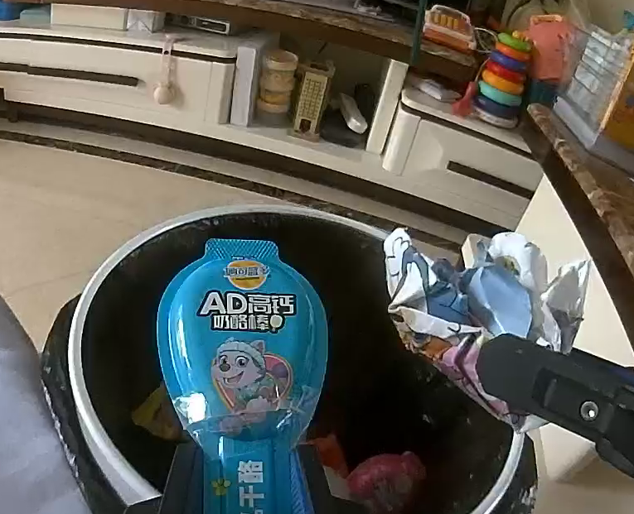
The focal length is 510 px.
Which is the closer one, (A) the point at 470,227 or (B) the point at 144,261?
(B) the point at 144,261

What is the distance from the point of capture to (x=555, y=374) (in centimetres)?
11.5

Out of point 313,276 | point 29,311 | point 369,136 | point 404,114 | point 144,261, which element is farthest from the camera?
point 369,136

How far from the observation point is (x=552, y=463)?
670mm

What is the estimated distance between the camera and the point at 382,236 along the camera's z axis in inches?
11.33

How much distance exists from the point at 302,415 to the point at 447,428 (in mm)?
162

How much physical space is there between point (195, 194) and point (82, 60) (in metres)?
0.488

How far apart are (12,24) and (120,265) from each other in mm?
1374

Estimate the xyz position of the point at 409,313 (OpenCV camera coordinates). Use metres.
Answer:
(0.028, 0.017, 0.155)

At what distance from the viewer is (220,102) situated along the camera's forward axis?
1216 millimetres

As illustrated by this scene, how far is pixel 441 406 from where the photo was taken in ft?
0.854

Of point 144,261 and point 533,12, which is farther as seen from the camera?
point 533,12

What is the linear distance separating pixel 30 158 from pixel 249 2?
2.243 feet

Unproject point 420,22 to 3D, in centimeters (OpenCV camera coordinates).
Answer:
(25.5, -55.5, 111.4)

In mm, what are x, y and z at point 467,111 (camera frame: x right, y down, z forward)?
(366, -356, 1175)

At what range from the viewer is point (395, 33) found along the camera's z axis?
115.7 centimetres

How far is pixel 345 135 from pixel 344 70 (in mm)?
189

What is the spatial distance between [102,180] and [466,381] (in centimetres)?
118.2

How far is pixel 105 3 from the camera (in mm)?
1115

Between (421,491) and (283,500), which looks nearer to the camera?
(283,500)

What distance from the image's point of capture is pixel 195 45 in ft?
3.788

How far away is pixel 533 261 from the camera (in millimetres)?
151

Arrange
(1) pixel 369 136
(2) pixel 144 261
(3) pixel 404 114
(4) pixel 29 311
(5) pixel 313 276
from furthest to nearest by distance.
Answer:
(1) pixel 369 136 → (3) pixel 404 114 → (4) pixel 29 311 → (5) pixel 313 276 → (2) pixel 144 261
